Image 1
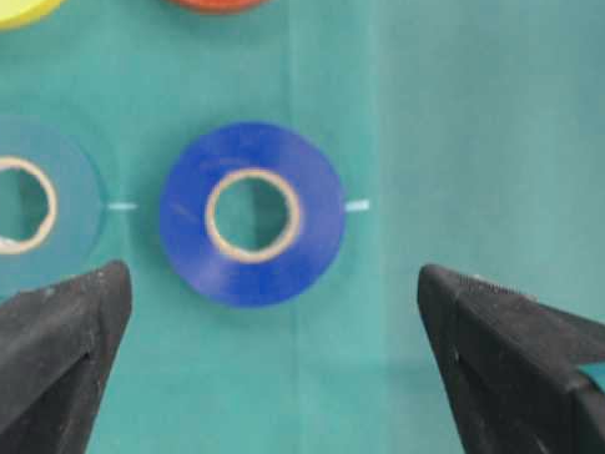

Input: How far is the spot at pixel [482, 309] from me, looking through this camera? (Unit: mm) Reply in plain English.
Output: The distance between the camera and the spot at pixel [482, 309] comes out to 120 millimetres.
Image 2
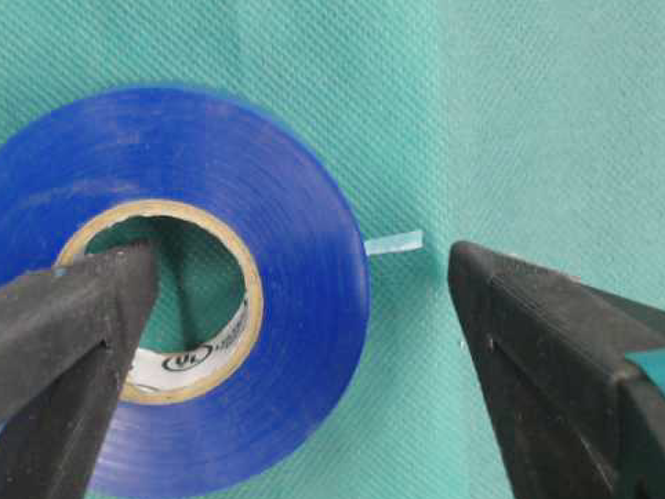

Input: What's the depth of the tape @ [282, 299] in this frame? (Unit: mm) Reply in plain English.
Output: The tape @ [282, 299] is at a depth of 154 millimetres.
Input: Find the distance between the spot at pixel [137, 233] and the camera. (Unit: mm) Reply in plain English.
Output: The depth of the spot at pixel [137, 233] is 168 millimetres.
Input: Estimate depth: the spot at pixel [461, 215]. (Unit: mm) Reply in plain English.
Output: The camera is separated from the spot at pixel [461, 215] by 182 millimetres.
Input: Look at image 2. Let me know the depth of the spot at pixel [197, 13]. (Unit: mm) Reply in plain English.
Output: The distance between the camera and the spot at pixel [197, 13] comes out to 163 millimetres.
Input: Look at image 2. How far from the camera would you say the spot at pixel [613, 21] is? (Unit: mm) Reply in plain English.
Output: In camera coordinates, the spot at pixel [613, 21] has a depth of 177 millimetres.
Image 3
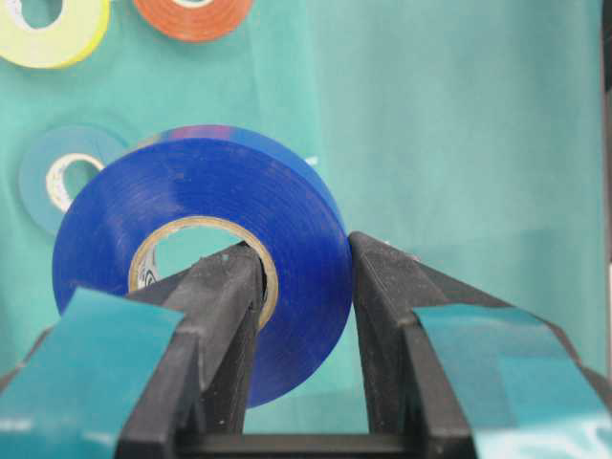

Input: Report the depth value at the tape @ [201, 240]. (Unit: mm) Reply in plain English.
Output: From the viewpoint of this photo, the tape @ [201, 240] is 403 millimetres away.
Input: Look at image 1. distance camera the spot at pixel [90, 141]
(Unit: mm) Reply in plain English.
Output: Measured from the camera, the spot at pixel [90, 141] is 331 millimetres away.
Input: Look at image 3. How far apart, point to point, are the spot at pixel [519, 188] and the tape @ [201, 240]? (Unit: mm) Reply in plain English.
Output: distance from the spot at pixel [519, 188] to the tape @ [201, 240] is roughly 219 millimetres
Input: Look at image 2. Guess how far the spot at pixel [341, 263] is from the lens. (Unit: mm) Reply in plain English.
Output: The depth of the spot at pixel [341, 263] is 154 millimetres.
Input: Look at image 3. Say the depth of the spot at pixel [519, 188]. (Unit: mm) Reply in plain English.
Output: The depth of the spot at pixel [519, 188] is 416 millimetres.
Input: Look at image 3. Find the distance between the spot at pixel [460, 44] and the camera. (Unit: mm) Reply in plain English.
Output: Looking through the camera, the spot at pixel [460, 44] is about 397 millimetres away.
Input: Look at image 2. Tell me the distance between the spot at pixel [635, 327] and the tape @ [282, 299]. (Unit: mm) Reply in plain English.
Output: Straight-line distance, the spot at pixel [635, 327] to the tape @ [282, 299]: 67 millimetres.
